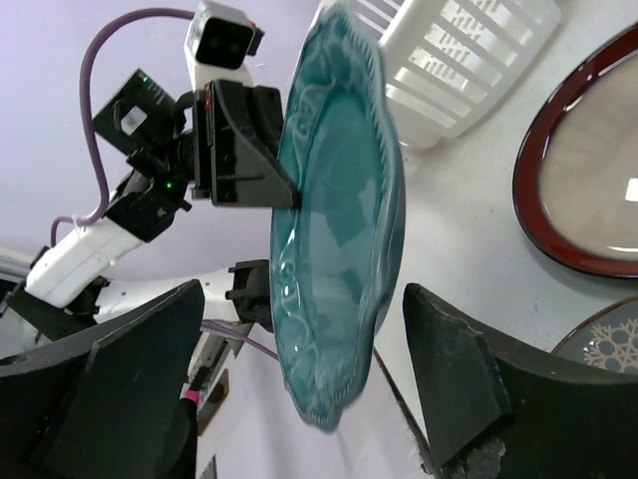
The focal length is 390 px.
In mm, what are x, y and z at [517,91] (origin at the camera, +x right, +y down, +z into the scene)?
(207, -161, 404)

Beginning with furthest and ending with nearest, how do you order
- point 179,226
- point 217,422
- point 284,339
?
point 217,422
point 179,226
point 284,339

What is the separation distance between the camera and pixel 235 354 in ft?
3.125

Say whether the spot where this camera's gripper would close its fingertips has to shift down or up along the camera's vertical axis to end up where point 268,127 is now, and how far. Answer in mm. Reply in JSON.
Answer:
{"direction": "up", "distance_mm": 113}

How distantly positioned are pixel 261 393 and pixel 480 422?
717 millimetres

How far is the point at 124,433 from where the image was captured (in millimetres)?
89

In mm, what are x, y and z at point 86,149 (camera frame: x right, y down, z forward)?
(-418, -173, 693)

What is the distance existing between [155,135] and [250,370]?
1.963 ft

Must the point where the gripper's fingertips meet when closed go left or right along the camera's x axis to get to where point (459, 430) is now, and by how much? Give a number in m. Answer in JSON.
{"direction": "right", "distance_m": 0.039}

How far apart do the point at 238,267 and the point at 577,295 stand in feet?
1.346

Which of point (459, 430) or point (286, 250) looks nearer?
point (459, 430)

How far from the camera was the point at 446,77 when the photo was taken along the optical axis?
1.266 ft

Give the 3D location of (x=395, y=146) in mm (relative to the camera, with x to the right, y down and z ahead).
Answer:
(25, -32, 126)

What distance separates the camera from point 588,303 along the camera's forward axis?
0.891 ft

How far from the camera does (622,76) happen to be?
307 millimetres

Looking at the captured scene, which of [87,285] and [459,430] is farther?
[87,285]

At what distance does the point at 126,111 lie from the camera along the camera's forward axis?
34.2 centimetres

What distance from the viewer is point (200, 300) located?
0.147 m

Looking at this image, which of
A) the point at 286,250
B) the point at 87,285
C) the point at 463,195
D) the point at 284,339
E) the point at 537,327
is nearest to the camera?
the point at 284,339

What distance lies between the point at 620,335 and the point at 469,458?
0.212 metres

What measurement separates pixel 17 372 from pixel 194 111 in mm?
293

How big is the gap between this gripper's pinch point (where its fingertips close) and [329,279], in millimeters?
70

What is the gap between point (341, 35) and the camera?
172 millimetres

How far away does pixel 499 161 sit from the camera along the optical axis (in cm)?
39.4

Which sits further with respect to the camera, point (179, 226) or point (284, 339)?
point (179, 226)

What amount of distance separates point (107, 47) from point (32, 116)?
0.566 ft

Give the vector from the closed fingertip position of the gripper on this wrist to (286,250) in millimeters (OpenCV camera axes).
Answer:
(-17, -13, 129)
